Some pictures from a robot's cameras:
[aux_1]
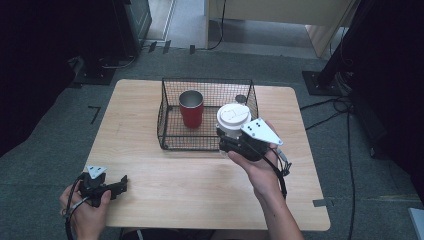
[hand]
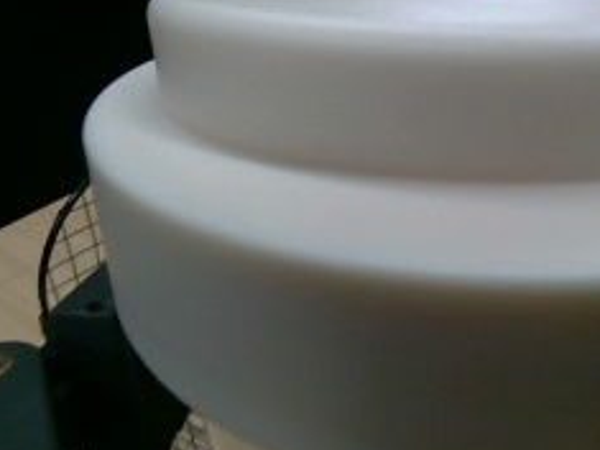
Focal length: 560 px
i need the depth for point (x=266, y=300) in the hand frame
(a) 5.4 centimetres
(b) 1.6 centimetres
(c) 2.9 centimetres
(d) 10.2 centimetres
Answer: (a)
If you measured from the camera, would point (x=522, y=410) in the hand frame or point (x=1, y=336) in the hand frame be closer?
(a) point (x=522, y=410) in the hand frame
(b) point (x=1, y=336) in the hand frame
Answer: (a)
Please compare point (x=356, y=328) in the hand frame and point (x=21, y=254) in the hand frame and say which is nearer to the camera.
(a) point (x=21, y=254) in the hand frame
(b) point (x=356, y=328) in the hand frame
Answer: (b)
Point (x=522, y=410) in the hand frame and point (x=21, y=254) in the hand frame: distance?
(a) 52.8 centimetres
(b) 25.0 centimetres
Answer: (a)
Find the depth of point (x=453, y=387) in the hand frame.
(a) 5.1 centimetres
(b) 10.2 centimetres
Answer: (a)
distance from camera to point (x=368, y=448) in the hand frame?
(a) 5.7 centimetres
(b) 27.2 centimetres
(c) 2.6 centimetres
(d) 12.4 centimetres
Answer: (a)
